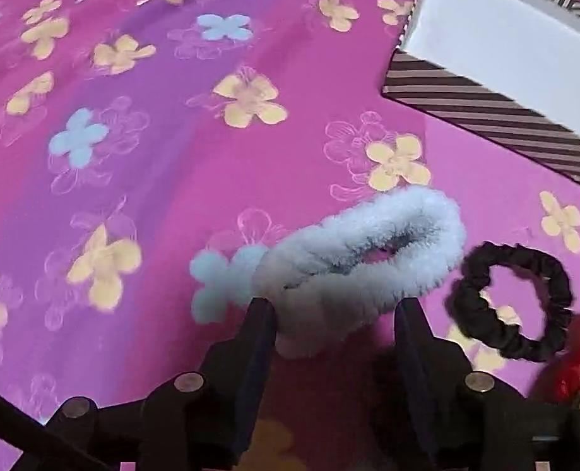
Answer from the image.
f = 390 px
Query: From the camera, how far is pixel [342, 294]? No need to be exact. Answer in a sentence.
Result: Its depth is about 13 cm.
Query: Is pixel [127, 178] or is pixel [519, 51] the farther one from the camera? Answer in a sentence.
Result: Pixel [519, 51], it's more distant.
Query: Measure the straight-line distance from pixel [342, 294] to pixel [519, 51]. No need to be exact. Tell me briefly.
Result: Somewhere around 27 cm.
Query: What's the distance from my viewpoint to pixel [219, 240]? No need to be exact. Tell me briefly.
Result: Depth: 18 cm.
Query: Where along the depth axis is pixel [527, 261], counting from the camera? No need to be exact. Tell me briefly.
Result: 16 cm from the camera.
Query: Tell me how far it is between pixel [127, 178] and pixel [527, 261]. No need to be exact. Tell me briefly.
Result: Roughly 21 cm.
Query: pixel [539, 94] further than 10 cm from cam
Result: Yep
